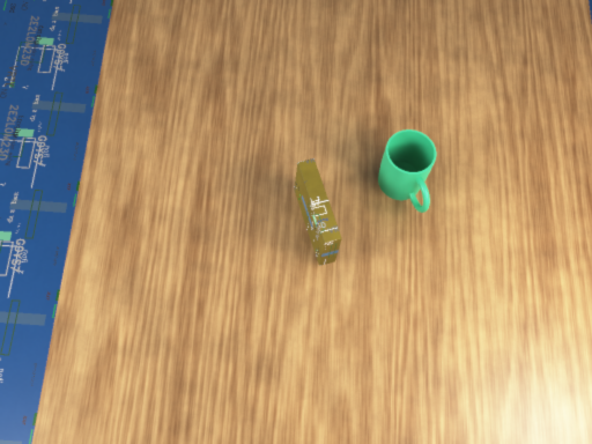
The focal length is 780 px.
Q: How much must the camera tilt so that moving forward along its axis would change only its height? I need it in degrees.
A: 24 deg.
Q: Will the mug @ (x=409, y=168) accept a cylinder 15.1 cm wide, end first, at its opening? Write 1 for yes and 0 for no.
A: 0
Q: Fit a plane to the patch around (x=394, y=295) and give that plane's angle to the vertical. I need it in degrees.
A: 90 deg.
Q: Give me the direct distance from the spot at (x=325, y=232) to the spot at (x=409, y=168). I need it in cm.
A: 22.7 cm.
